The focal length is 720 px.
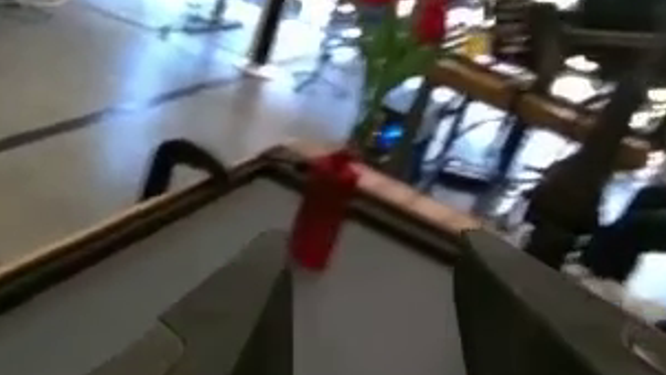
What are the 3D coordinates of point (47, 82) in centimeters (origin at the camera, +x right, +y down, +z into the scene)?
(-127.7, -46.8, 312.3)

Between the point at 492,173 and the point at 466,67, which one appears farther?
the point at 492,173

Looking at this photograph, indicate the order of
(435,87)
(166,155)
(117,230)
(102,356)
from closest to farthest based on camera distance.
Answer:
(102,356), (117,230), (166,155), (435,87)

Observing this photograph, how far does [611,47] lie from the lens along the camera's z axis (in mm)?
526

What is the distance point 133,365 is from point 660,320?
0.88 m

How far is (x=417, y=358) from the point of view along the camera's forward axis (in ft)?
2.24

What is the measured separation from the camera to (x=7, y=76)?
3.05m

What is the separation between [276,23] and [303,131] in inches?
35.08

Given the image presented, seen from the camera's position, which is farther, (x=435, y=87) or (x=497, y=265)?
(x=435, y=87)

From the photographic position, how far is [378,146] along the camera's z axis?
8.908ft

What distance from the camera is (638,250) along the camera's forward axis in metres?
2.56

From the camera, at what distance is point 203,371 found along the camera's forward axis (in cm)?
6.5

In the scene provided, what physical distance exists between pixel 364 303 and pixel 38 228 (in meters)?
1.67

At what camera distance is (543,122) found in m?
2.03

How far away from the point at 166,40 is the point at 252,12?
814 mm

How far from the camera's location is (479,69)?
219.0cm

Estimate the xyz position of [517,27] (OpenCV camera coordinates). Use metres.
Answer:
(0.141, -0.124, 0.549)

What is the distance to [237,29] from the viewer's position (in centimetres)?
478.3

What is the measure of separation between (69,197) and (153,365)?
2438mm

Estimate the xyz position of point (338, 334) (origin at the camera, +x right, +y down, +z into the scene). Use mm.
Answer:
(4, 134, 670)

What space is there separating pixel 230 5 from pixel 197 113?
1678mm

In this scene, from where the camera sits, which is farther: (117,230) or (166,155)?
(166,155)

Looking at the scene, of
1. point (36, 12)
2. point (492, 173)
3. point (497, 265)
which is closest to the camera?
point (497, 265)
